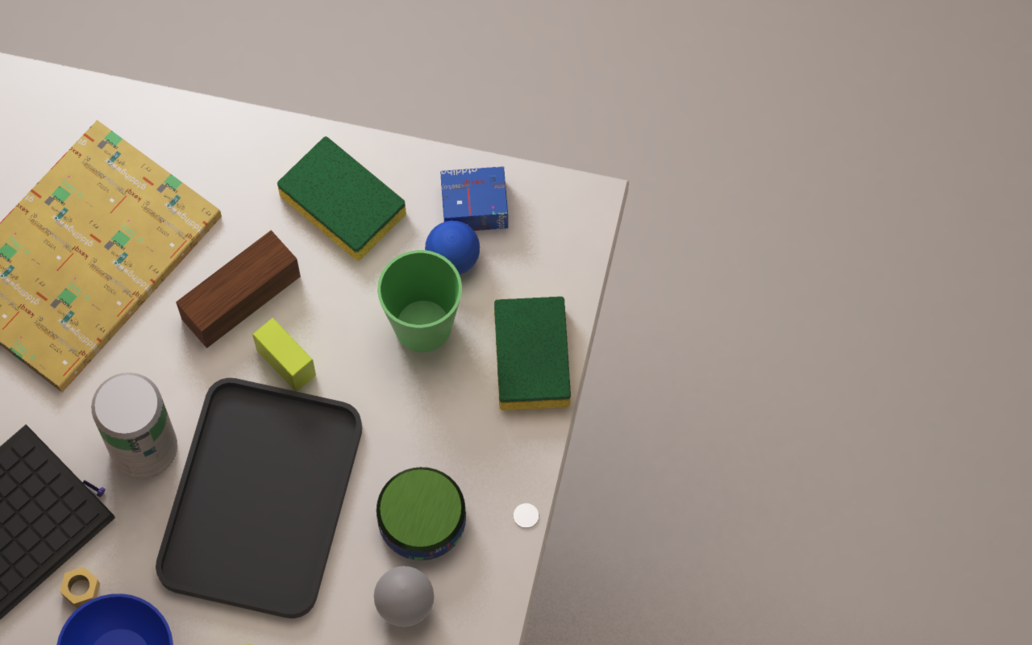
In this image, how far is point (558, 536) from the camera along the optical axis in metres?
3.056

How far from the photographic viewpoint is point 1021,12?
3334mm

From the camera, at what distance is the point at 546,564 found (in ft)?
9.983

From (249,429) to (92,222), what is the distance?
0.273m

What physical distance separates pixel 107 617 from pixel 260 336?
307mm

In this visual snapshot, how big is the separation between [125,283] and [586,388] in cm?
80.8

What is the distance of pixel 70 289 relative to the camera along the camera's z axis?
8.158 ft

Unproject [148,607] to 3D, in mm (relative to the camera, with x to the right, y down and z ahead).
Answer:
(-344, 267, 2345)

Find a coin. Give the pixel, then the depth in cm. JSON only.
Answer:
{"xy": [526, 515], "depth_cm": 241.1}

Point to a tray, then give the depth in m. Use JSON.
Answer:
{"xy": [260, 497], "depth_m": 2.417}

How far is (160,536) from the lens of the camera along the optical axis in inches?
94.72

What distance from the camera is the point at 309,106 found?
328.2 cm

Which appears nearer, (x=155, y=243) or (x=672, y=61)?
(x=155, y=243)

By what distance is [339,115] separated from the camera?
3.276 meters

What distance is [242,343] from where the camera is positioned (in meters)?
2.482

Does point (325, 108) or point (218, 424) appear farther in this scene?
point (325, 108)

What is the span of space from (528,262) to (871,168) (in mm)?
869

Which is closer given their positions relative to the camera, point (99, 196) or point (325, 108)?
point (99, 196)

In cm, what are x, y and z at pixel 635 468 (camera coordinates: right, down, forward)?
(14.8, 18.1, 308.9)
